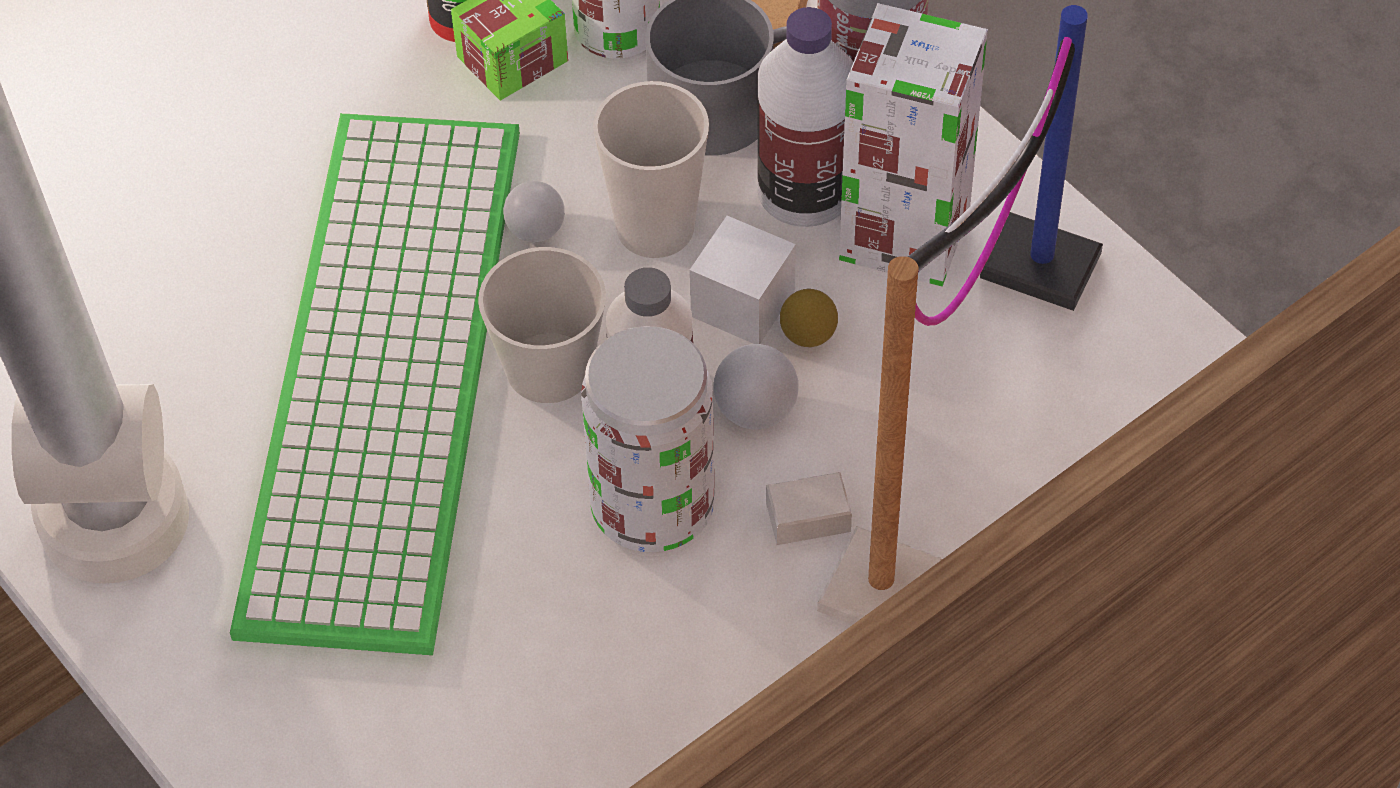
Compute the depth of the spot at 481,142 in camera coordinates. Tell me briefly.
From the viewpoint of this photo, the spot at 481,142 is 2.08 meters away.
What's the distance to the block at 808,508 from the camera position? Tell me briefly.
Relative to the camera, the block at 808,508 sits at a depth of 1.89 meters.
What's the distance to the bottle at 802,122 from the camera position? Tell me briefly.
Along the camera's viewing axis, the bottle at 802,122 is 1.96 meters out.
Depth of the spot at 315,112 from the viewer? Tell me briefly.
From the lens, the spot at 315,112 is about 2.12 meters away.
